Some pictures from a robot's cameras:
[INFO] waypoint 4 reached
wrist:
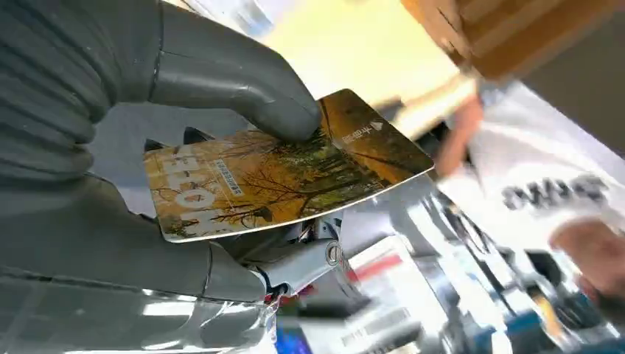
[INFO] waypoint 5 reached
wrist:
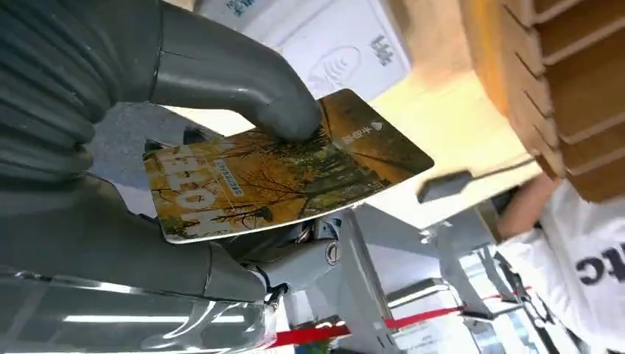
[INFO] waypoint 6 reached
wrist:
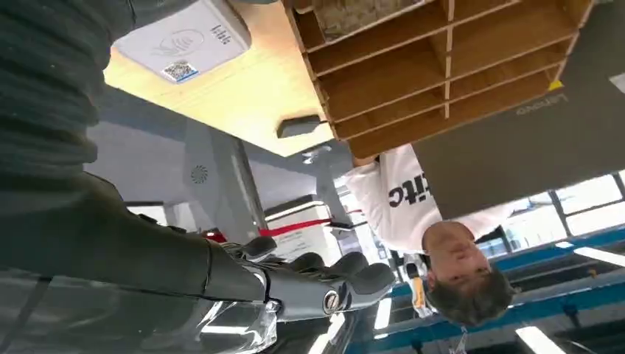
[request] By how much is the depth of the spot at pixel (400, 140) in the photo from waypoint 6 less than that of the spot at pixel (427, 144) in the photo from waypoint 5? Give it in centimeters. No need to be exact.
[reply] 6 cm.
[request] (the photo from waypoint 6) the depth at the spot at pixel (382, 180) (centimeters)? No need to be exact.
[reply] 105 cm.
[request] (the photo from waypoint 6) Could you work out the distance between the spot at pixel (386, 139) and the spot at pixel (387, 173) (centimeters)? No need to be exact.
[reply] 74 cm.
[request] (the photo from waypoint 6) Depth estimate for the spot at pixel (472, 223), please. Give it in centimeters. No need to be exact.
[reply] 92 cm.
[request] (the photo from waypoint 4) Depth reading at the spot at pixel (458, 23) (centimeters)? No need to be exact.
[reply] 20 cm.
